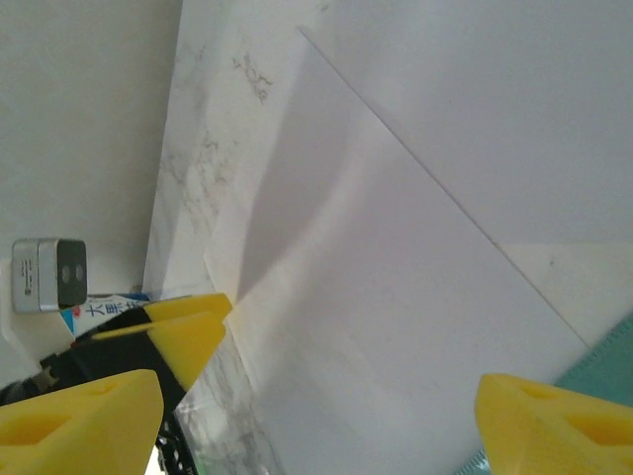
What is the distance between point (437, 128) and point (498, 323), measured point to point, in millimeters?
About 79 millimeters.
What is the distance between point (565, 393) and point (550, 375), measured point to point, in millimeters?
About 58 millimeters.
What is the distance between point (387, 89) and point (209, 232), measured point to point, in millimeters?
About 220 millimeters.
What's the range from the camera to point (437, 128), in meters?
About 0.157 meters.
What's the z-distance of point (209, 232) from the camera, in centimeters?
About 34.5 centimeters.
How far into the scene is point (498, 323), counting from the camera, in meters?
About 0.139 meters.
